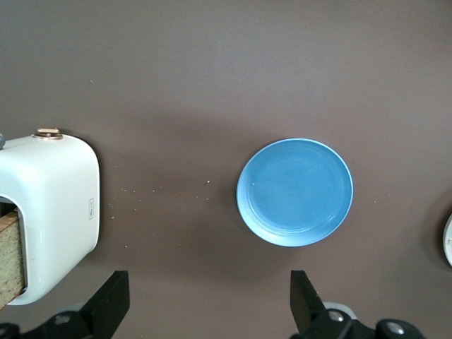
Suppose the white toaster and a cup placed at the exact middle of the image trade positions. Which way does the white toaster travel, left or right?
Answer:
right
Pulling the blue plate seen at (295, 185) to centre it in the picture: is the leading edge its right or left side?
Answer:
left
